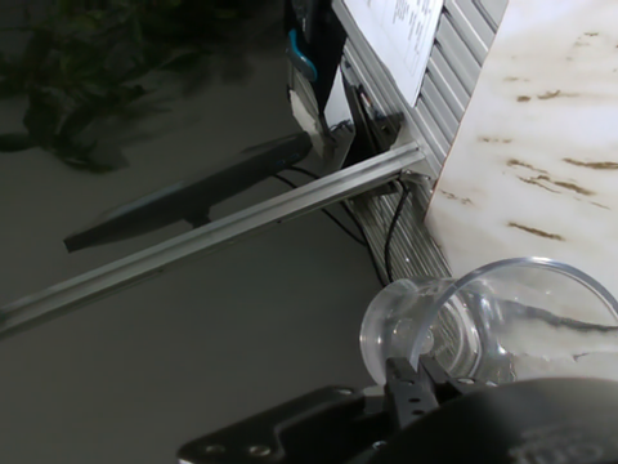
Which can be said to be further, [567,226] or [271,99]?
[271,99]

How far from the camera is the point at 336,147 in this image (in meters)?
1.079

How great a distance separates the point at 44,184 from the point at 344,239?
0.762 m

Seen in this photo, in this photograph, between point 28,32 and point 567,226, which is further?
point 28,32

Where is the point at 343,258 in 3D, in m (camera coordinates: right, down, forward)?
(0.085, 0.066, 1.443)

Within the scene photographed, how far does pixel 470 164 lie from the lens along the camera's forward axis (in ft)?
2.178

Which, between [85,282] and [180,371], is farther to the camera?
[180,371]

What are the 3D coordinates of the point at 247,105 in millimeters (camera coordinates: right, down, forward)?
(-171, -355, 1636)

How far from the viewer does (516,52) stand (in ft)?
1.680

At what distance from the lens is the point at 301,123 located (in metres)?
1.297

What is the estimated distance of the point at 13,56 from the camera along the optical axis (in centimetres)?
155.5

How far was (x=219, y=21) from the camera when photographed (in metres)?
1.582

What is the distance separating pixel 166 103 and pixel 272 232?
1.570ft

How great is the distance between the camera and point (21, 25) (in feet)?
5.200

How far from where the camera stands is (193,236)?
0.749 m

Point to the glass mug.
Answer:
(502, 321)

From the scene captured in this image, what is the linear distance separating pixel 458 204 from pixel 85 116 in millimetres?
1158

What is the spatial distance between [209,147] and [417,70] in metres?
0.961
